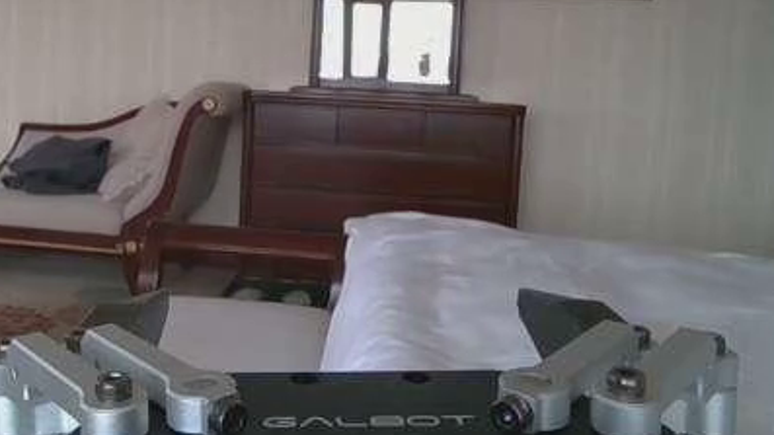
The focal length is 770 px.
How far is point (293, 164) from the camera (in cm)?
323.8
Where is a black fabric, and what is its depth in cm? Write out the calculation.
Pixel: (59, 166)
Endpoints: (9, 162), (106, 167)
Size in the image = sqrt((106 - 9)**2 + (167 - 162)**2) = 97 px
True size ~ 42.4 cm
Distance = focal length * true size / size in the image = 770 * 42.4 / 97 = 336.6 cm
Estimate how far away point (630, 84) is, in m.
3.56
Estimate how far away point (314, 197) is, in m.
3.23
